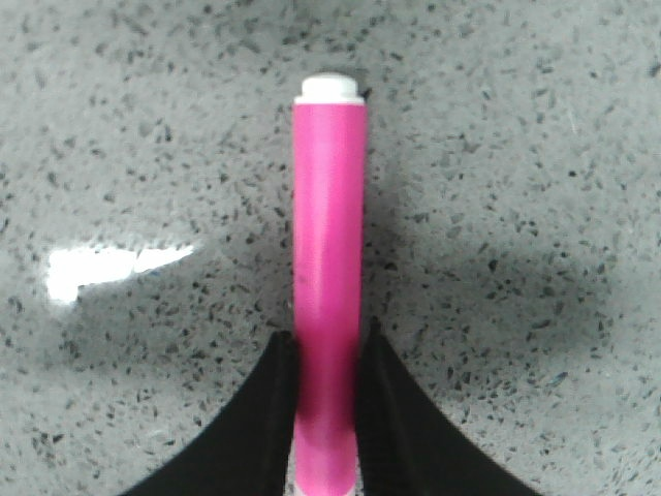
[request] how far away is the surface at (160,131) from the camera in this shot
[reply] That's 4.4 in.
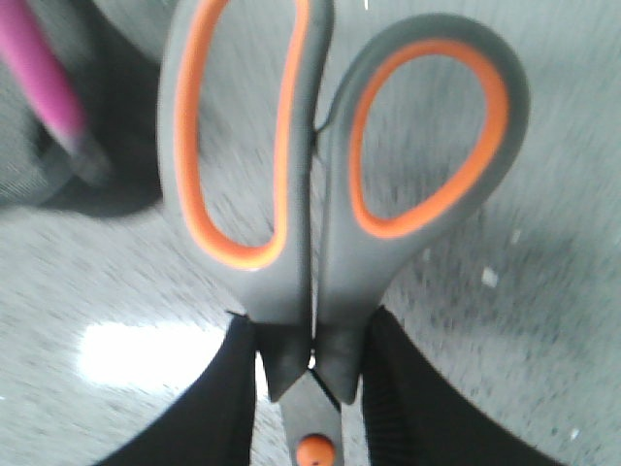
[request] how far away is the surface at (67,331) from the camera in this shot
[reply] That's 9.4 in.
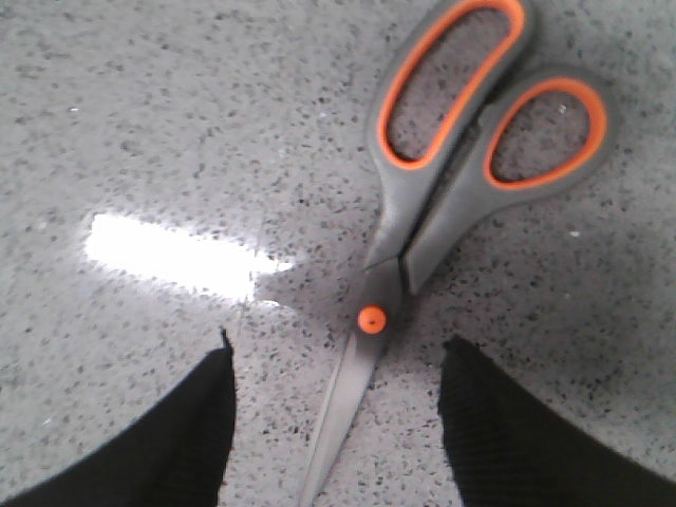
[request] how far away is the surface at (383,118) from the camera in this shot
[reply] That's 7.1 in.
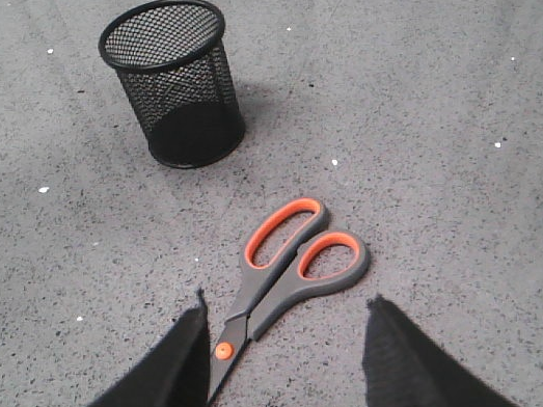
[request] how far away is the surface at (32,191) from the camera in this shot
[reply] That's 16.3 in.
